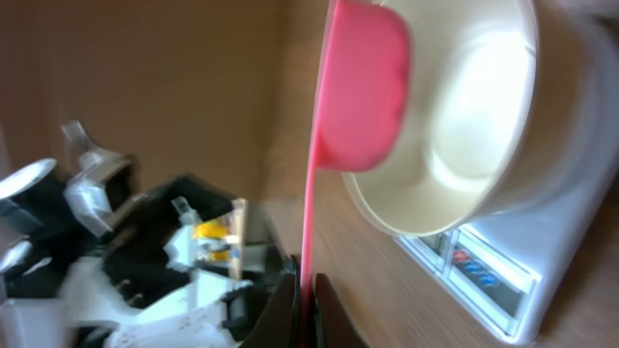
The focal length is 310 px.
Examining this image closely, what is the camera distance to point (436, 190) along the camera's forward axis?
239 millimetres

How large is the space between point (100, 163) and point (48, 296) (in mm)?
206

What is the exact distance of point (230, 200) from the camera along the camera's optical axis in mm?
350

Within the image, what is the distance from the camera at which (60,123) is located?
2.717 feet

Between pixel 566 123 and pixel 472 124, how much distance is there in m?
0.071

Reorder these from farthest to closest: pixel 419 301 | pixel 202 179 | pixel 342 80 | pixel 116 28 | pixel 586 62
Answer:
pixel 202 179 > pixel 116 28 > pixel 419 301 > pixel 586 62 > pixel 342 80

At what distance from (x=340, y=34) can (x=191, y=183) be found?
288 millimetres

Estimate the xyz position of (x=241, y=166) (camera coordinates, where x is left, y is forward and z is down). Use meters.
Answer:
(0.213, 1.027, -0.021)

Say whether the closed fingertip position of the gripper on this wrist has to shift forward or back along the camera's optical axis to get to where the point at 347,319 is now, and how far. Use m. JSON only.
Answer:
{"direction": "back", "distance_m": 0.029}

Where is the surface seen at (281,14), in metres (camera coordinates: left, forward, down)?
(0.069, 0.877, -0.445)

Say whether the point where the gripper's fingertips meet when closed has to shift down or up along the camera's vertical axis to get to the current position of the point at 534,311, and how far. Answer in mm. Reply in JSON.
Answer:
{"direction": "down", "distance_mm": 54}

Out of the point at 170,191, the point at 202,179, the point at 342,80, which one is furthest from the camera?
the point at 202,179

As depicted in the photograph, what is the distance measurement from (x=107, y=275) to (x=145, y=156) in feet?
2.410

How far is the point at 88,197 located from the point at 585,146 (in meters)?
0.370

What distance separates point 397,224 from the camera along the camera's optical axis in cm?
20.8

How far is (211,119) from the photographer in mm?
935

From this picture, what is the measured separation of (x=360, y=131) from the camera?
0.365 ft

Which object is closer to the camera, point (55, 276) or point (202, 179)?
point (55, 276)

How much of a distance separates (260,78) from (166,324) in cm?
68.0

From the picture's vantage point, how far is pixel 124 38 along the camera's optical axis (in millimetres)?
790

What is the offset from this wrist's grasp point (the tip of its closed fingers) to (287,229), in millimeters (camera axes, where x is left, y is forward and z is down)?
(48, 709, 109)

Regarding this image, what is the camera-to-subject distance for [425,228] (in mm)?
183

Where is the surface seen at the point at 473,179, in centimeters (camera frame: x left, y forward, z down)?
(-11.6, 21.6, 0.4)

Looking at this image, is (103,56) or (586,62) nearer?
(586,62)

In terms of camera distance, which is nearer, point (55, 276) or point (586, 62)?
point (586, 62)

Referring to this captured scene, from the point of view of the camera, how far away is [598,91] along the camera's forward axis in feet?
0.526

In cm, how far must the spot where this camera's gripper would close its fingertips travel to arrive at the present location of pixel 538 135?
12.0
